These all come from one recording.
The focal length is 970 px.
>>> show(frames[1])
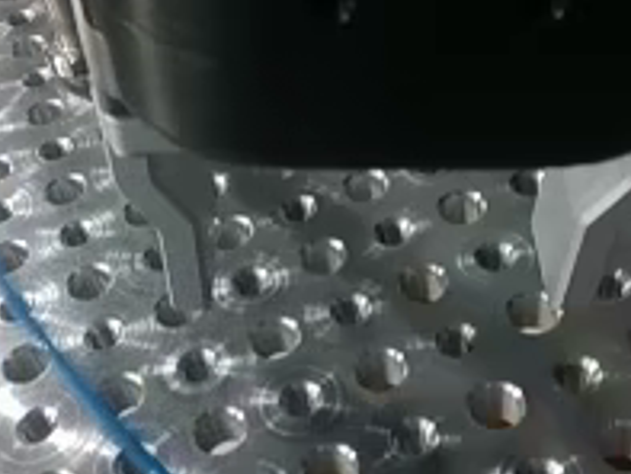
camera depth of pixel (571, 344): 16cm.
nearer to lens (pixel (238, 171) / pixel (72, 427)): Pixel (72, 427).
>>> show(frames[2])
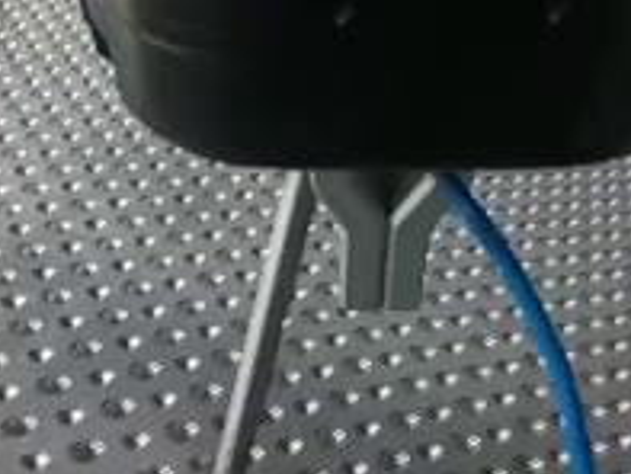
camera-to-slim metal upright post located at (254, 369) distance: 23cm.
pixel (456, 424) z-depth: 31cm.
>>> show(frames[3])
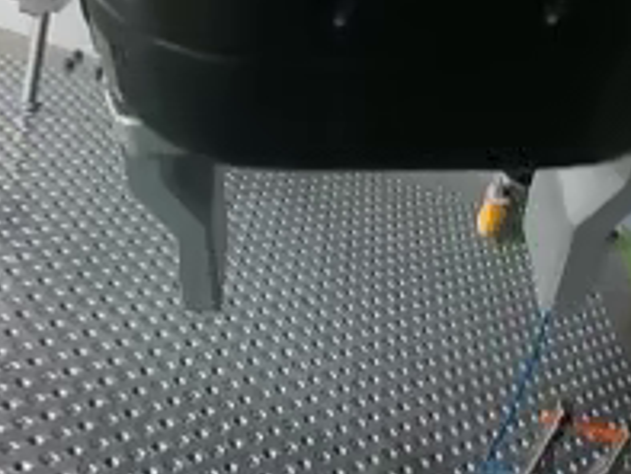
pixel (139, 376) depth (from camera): 56cm.
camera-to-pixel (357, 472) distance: 55cm.
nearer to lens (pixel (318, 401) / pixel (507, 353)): Pixel (318, 401).
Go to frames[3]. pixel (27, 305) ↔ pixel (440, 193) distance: 46cm.
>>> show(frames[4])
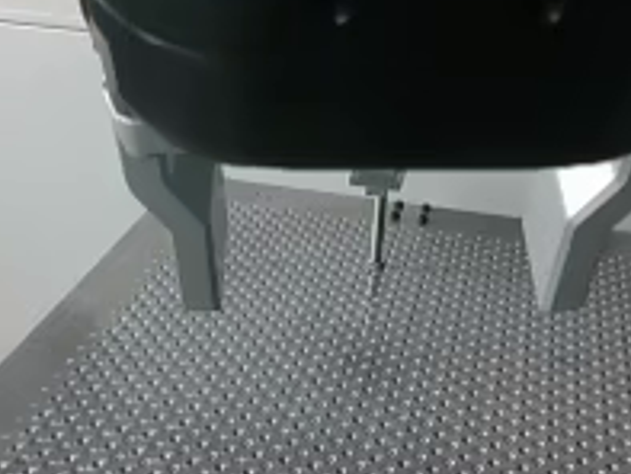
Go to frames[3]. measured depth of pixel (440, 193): 94cm.
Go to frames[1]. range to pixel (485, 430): 15cm.
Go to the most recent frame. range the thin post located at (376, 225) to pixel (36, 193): 102cm.
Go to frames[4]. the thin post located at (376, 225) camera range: 91cm.
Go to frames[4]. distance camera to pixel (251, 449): 68cm.
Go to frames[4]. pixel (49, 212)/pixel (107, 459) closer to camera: Pixel (107, 459).
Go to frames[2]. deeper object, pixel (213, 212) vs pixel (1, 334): Pixel (213, 212).
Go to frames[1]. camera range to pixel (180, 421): 16cm.
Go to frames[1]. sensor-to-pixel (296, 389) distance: 16cm.
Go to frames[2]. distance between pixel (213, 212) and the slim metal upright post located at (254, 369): 17cm.
